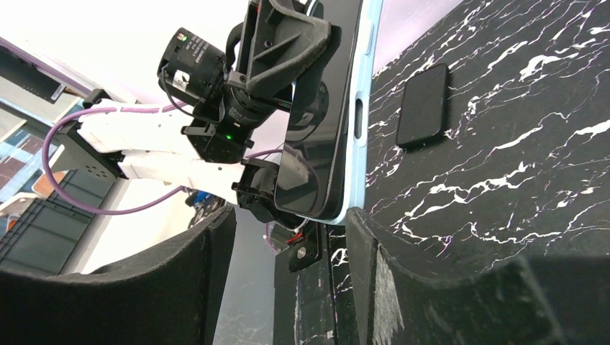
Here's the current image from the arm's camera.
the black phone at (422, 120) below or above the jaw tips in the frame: above
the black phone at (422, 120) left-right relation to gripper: right
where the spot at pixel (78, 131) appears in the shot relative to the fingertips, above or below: above
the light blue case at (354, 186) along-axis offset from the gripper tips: 0.8 cm
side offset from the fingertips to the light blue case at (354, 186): right: 3.1 cm
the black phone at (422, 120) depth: 46.4 cm
